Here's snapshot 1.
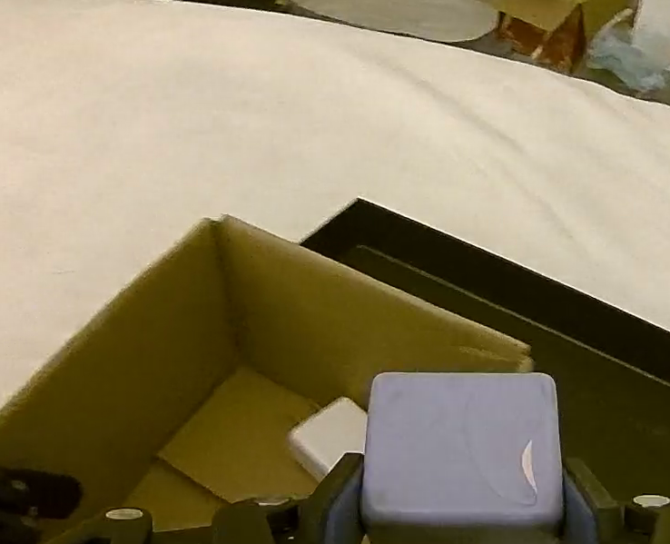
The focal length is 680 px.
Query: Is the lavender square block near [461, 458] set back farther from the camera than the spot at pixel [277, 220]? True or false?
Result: False
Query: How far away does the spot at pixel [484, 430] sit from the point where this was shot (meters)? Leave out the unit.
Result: 0.12
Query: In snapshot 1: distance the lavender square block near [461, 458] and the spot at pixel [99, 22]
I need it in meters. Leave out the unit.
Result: 0.77
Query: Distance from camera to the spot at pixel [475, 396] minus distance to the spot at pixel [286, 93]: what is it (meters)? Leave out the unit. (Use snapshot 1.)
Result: -0.46
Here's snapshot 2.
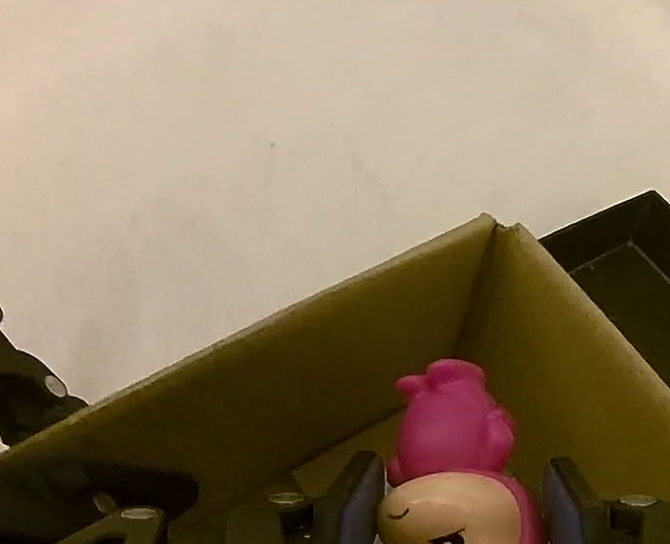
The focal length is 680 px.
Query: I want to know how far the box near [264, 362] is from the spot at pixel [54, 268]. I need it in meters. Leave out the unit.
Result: 0.18
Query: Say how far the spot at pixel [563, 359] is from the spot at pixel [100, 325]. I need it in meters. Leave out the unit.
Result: 0.20
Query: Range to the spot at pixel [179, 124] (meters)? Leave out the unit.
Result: 0.37
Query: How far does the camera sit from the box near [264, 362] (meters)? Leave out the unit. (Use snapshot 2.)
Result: 0.19
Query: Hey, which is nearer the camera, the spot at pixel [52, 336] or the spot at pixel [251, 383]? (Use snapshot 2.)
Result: spot at pixel [251, 383]
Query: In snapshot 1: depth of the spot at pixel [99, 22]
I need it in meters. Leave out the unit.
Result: 0.74
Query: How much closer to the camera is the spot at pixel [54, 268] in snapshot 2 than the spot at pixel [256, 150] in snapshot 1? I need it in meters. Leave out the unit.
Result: 0.20
